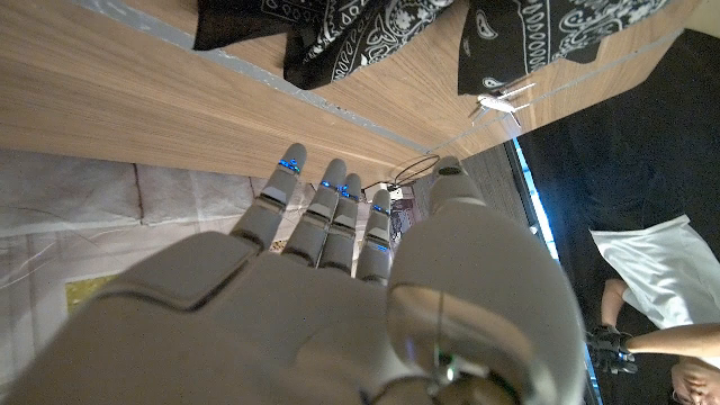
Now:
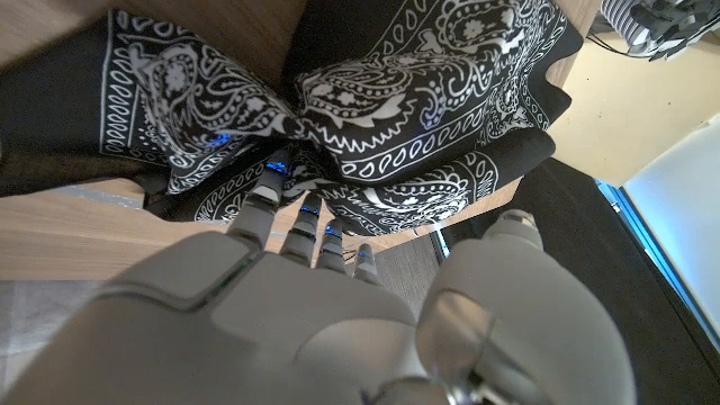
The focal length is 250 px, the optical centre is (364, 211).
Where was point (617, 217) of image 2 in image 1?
out of view
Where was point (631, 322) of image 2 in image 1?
out of view
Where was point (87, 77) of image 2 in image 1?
out of view
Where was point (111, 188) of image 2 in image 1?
[262, 60]
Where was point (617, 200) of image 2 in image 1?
out of view
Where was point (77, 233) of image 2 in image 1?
[231, 118]
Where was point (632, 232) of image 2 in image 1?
out of view
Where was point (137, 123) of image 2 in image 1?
out of view
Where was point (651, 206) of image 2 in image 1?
out of view
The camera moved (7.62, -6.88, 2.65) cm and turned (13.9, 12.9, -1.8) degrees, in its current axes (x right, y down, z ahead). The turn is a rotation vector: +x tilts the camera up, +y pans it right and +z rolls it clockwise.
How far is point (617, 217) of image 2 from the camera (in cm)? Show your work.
Same point in image 1: out of view, so can't triangulate
Estimated depth ≈ 157.8 cm
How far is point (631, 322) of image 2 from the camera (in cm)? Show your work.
Same point in image 1: out of view, so can't triangulate
Estimated depth ≈ 144.1 cm
